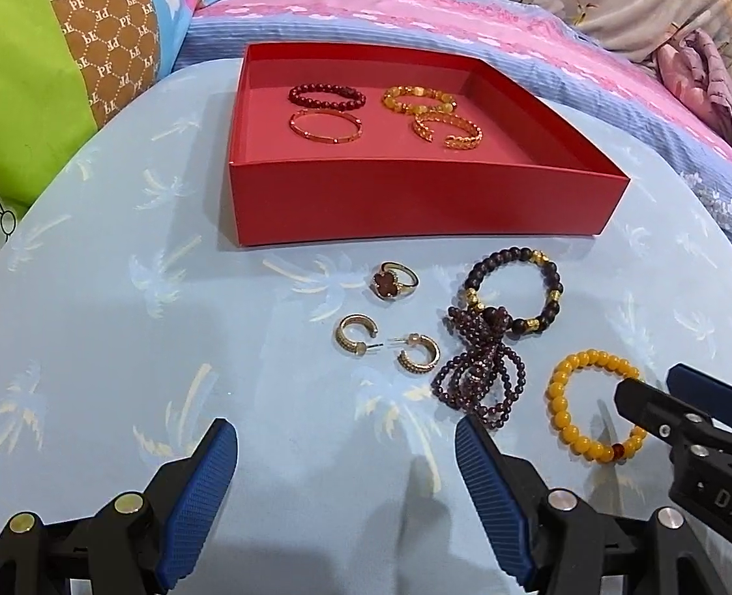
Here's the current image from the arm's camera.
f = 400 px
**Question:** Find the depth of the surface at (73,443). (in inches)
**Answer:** 4.7

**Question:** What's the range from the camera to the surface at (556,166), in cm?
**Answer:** 28.0

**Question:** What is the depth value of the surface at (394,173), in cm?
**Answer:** 18.0

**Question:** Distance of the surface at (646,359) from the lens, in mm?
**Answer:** 188

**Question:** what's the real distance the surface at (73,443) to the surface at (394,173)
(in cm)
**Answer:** 18.2

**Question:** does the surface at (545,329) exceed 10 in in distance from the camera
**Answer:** No.

